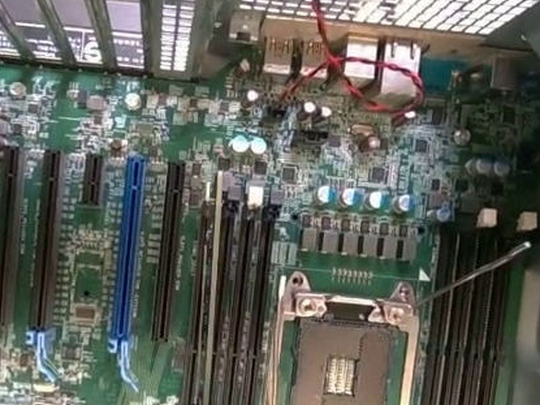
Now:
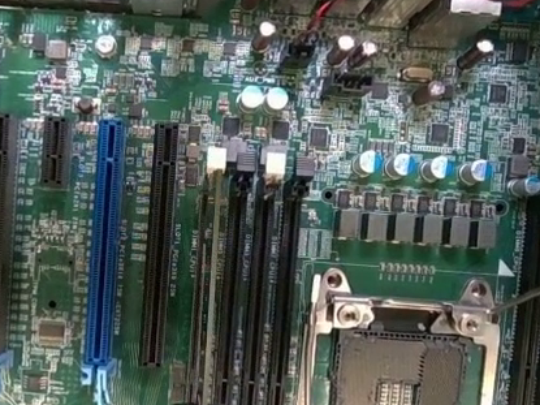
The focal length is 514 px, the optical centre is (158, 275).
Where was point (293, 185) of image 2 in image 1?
[268, 210]
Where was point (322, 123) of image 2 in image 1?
[291, 163]
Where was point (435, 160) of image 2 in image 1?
[372, 194]
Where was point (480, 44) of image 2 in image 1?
[406, 113]
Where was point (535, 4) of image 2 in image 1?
[447, 83]
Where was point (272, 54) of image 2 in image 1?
[256, 111]
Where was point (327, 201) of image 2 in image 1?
[294, 221]
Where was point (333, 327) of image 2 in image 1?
[296, 316]
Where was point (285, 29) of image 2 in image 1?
[266, 93]
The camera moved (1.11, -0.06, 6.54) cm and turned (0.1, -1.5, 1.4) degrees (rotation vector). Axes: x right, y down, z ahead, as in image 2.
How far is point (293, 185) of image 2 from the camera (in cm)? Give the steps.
Same point in image 1: (268, 210)
Lens distortion: small
Without the rotation = (268, 210) rotated by (-0.1, 1.5, -1.4) degrees = (281, 208)
Shift in y = 208 − 185 = 23 px
Pixels from centre = 208 − 275 = -67 px
Depth = (focal length × move down − pixels from centre × move ahead) ÷ shift = (514 × (-0.06) − (-67) × 6.54) ÷ 23 = (-30.84 − (-438.18)) ÷ 23 = 407.34 ÷ 23 = 17.7 cm
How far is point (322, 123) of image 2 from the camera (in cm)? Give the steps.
Same point in image 1: (291, 163)
Lens distortion: small
Without the rotation = (291, 163) rotated by (-0.1, 1.5, -1.4) degrees = (303, 160)
Shift in y = 160 − 123 = 37 px
Pixels from centre = 160 − 275 = -115 px
Depth = (focal length × move down − pixels from centre × move ahead) ÷ shift = (514 × (-0.06) − (-115) × 6.54) ÷ 37 = (-30.84 − (-752.1)) ÷ 37 = 721.26 ÷ 37 = 19.5 cm
